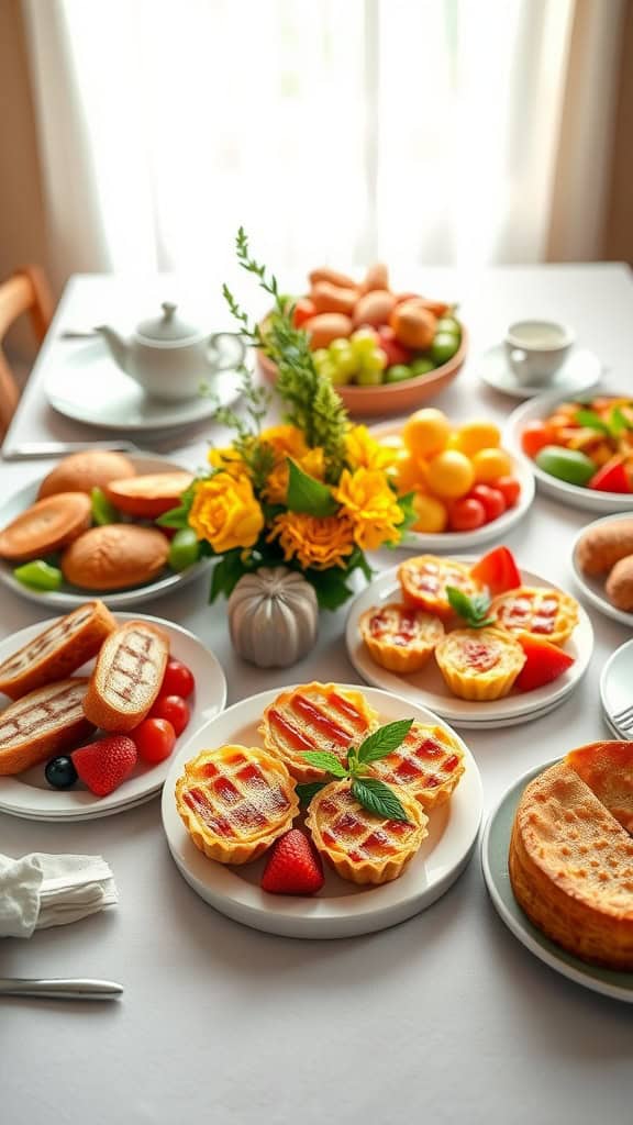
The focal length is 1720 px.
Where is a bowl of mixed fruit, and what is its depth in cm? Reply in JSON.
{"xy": [377, 340], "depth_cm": 224.3}
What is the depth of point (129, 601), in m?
1.900
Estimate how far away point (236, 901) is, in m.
1.553
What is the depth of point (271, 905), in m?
1.555
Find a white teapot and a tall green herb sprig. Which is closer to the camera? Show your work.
White teapot: pixel (173, 355), depth ≈ 217.9 cm
Tall green herb sprig: pixel (291, 367), depth ≈ 178.0 cm
Depths: 178.0 < 217.9
Closer: tall green herb sprig
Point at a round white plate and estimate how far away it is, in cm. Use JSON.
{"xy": [335, 893], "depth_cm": 157.0}
